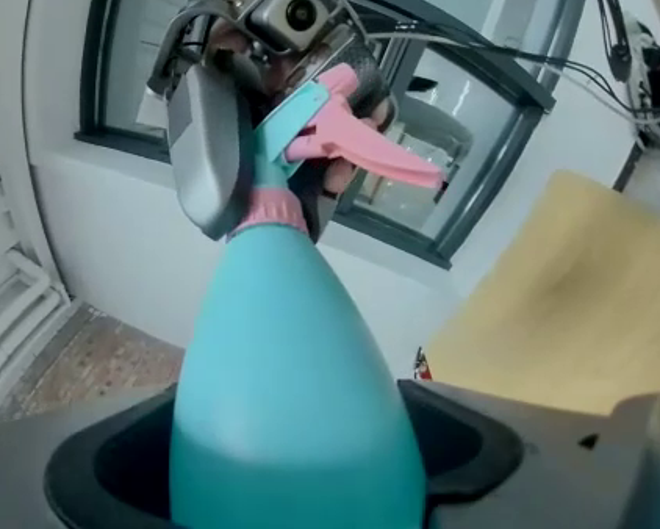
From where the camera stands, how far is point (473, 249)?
44.63 inches

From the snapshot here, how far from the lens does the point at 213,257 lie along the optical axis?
3.070ft

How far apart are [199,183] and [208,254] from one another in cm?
96.9

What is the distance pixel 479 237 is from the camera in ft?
3.676

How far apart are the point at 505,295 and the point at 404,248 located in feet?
2.260

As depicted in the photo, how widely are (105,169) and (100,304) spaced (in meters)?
1.115

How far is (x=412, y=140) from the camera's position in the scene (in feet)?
5.176

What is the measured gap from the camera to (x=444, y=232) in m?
1.305

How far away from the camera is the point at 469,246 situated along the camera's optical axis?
45.83 inches

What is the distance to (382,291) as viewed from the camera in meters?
1.000

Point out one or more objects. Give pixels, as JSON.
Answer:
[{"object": "pink collar", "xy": [268, 204]}]

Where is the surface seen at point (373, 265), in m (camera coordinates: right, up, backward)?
(0.168, -0.003, -0.927)

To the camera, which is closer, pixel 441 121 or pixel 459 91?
pixel 459 91

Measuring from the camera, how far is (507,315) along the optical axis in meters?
0.483

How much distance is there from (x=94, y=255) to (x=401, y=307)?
1.675 metres

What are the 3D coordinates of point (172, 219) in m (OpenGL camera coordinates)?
(-0.641, 0.190, -0.835)

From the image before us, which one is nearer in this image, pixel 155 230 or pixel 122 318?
pixel 155 230

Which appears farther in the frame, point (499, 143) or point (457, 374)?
point (499, 143)
